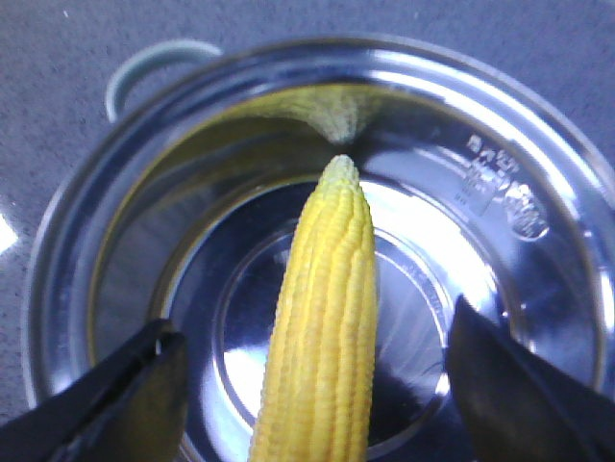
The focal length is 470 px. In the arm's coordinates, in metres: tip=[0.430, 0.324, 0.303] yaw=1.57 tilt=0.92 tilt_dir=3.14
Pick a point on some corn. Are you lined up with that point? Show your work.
Corn: pixel (319, 368)
Where the gripper would land if lowered straight down: (316, 418)
Error right in the picture ≈ 0.002 m
Error up in the picture ≈ 0.019 m
Picture right, in the arm's axes = (cos(yaw), sin(yaw)) = (cos(1.57), sin(1.57)) = (0.001, 1.000)
Picture up, in the arm's axes = (-sin(yaw), cos(yaw)) = (-1.000, 0.001)
Move = error right * picture right + error up * picture up = 0.002 * (0.001, 1.000) + 0.019 * (-1.000, 0.001) = (-0.019, 0.002) m
Goal = tip + move = (0.430, 0.324) + (-0.019, 0.002) = (0.411, 0.326) m
Length of the move = sqrt((-0.019)^2 + 0.002^2) = 0.019 m
Lined up (within 0.02 m)? 0.019 < 0.02, so yes
